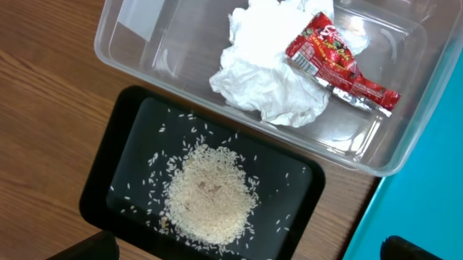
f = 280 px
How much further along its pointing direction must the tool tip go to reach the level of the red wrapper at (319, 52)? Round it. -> 0.26 meters.
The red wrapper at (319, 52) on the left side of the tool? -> No.
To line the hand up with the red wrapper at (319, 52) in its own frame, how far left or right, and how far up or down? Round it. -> 0.08 meters to the right, then 0.03 meters up.
